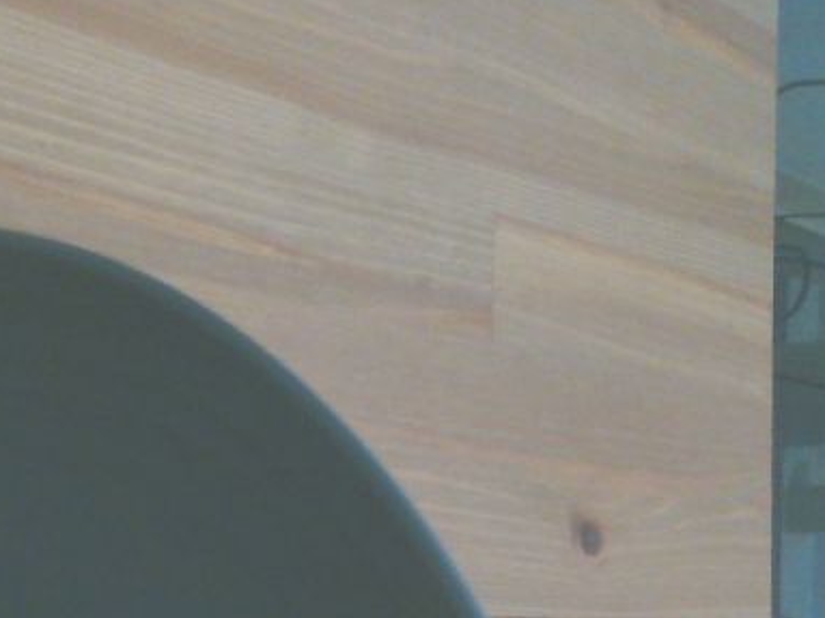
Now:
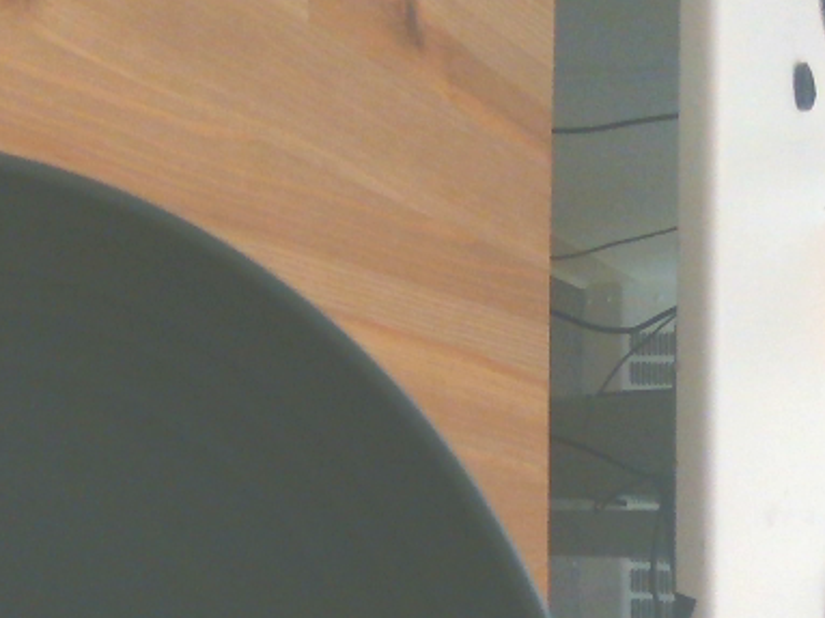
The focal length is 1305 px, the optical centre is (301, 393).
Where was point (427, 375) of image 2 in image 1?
[636, 291]
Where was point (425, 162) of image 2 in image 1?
[634, 86]
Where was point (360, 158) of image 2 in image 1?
[565, 82]
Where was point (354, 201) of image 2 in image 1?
[558, 123]
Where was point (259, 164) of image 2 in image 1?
[461, 89]
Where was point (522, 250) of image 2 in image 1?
[742, 173]
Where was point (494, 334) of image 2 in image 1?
[710, 255]
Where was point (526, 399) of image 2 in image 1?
[747, 320]
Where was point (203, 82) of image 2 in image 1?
[406, 14]
